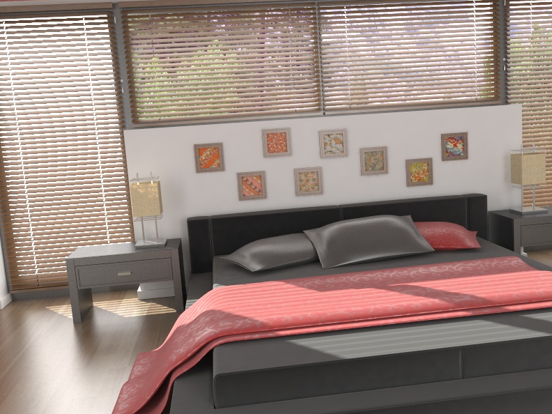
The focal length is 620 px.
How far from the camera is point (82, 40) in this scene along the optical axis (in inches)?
175

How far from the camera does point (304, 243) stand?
3.85 metres

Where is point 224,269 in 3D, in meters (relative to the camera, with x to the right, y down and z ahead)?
(-0.32, 0.39, 3.82)

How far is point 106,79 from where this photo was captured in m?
4.50

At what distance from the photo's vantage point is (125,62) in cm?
453

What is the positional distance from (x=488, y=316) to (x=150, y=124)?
9.46 feet

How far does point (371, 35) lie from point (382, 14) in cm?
18

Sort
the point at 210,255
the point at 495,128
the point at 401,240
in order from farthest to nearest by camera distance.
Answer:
1. the point at 495,128
2. the point at 210,255
3. the point at 401,240

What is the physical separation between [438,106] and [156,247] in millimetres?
2389

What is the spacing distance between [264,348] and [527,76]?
11.7 feet

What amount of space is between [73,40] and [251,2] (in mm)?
1300

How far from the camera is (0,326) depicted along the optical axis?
4.04m

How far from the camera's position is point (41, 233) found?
4602 mm

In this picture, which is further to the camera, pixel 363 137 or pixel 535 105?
pixel 535 105

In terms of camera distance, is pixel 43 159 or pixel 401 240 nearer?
pixel 401 240

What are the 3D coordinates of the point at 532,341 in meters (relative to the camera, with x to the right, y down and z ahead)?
(0.97, 0.51, 2.31)

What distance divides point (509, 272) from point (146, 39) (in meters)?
3.00

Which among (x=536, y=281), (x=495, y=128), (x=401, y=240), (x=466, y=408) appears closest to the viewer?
(x=466, y=408)

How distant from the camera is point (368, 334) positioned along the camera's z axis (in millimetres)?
2478

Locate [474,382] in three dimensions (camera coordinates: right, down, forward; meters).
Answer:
(0.73, 0.65, 2.24)

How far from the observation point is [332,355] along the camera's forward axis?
229 centimetres

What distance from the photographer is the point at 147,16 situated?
14.7 feet
